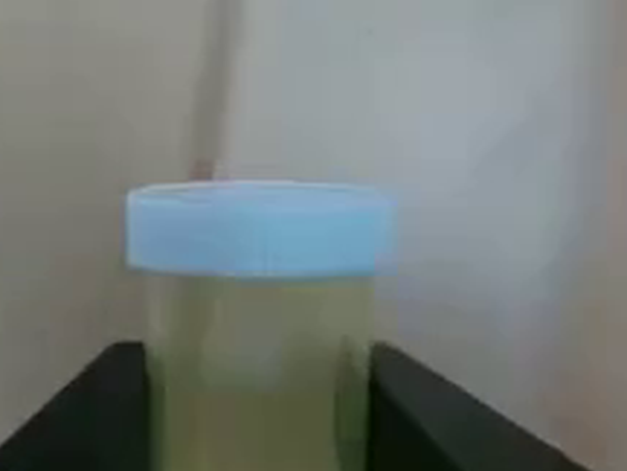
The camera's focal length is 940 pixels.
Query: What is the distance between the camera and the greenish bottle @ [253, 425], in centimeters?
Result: About 9 centimeters
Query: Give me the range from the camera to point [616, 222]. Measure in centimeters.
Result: About 12 centimeters
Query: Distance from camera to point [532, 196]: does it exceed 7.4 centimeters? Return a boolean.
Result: True
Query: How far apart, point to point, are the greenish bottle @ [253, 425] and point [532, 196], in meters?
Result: About 0.05 meters
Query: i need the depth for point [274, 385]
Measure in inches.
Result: About 4 inches
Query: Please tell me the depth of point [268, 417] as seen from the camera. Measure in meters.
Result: About 0.09 meters
